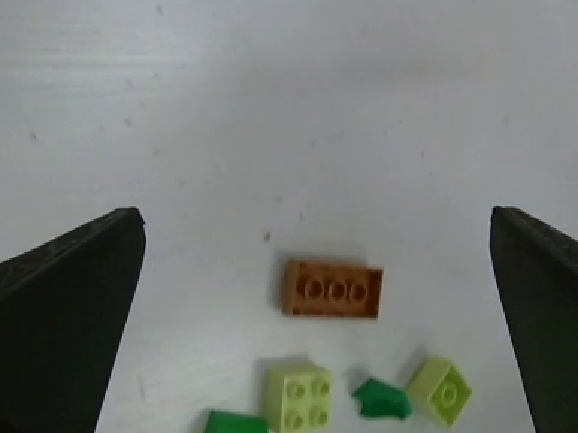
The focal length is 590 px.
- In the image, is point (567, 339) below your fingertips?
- yes
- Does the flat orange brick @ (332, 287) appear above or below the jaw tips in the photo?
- below
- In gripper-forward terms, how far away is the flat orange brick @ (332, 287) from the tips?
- about 3.0 inches
